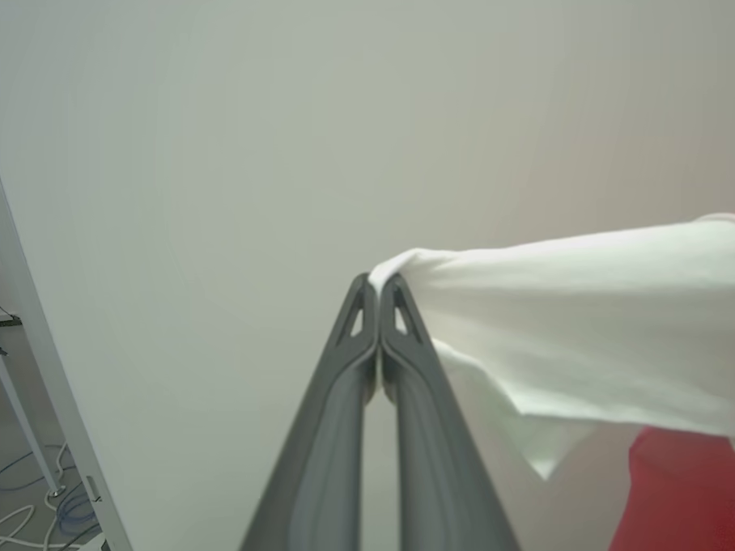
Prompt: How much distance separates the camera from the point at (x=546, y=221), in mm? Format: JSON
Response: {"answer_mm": 300}

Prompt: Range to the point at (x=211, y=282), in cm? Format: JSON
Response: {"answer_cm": 33.0}

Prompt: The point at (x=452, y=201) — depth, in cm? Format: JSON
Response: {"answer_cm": 29.9}

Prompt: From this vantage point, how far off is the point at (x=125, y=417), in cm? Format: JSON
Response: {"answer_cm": 37.4}

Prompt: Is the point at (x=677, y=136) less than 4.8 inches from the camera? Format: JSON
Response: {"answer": false}

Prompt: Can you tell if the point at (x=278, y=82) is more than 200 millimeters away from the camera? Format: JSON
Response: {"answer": true}

